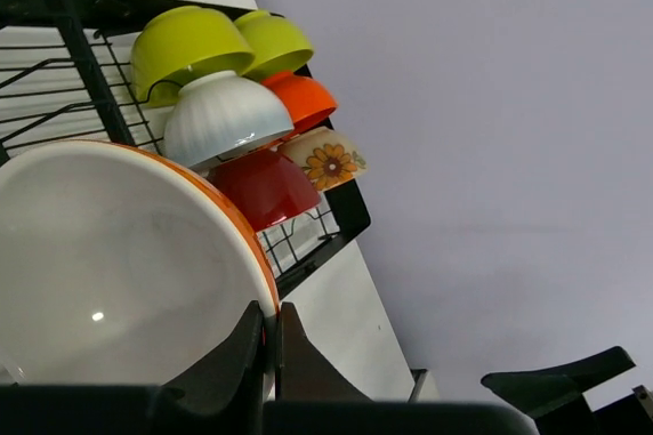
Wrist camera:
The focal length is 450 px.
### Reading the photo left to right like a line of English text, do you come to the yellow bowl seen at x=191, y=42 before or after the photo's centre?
before

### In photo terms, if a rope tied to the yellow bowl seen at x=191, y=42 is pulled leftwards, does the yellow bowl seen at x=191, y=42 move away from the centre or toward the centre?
away from the centre

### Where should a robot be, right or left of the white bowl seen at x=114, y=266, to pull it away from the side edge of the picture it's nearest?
right

